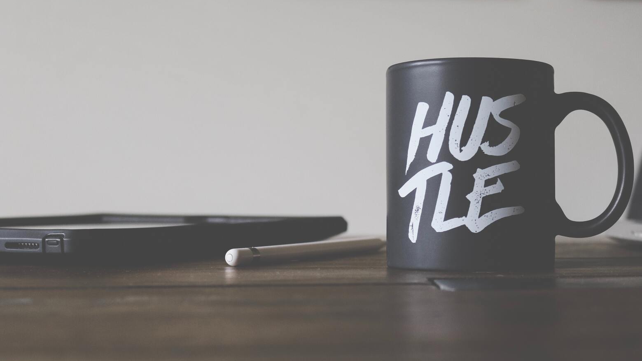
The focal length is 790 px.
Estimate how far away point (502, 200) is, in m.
0.36
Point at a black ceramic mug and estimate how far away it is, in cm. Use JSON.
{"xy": [484, 164], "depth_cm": 36.5}
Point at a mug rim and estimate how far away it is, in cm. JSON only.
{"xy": [451, 60], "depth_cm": 36.8}
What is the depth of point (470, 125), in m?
0.36
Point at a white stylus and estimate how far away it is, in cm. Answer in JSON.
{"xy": [303, 250], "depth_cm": 42.1}
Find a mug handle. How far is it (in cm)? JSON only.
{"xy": [623, 164], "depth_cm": 37.6}
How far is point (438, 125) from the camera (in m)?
0.37
